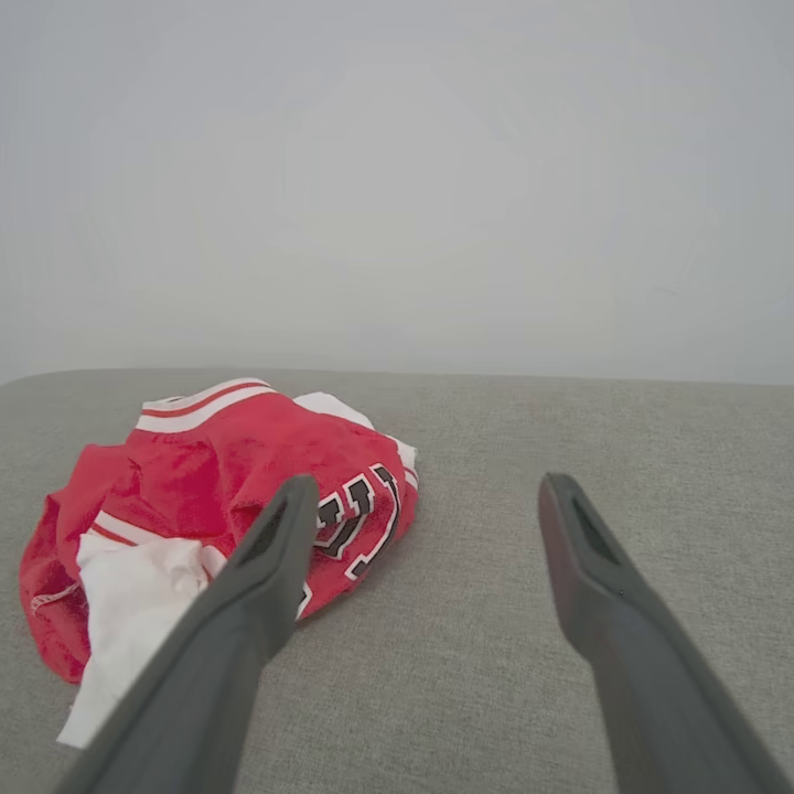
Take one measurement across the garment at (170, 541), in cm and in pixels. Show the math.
True span ≈ 19.5 cm
Edge pixels: (30, 622), (371, 427)
Span in the image = √((371 − 30)² + (622 − 427)²) = 393 px
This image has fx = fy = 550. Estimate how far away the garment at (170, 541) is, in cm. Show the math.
Distance from the camera = focal length × true span / span in the image = 550 × 19.5 / 393 = 27.3 cm
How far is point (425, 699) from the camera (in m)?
0.228
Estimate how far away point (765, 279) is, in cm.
51.4
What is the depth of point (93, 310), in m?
0.732
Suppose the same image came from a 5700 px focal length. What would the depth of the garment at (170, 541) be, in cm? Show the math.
Distance from the camera = focal length × true span / span in the image = 5700 × 19.5 / 393 = 282.8 cm
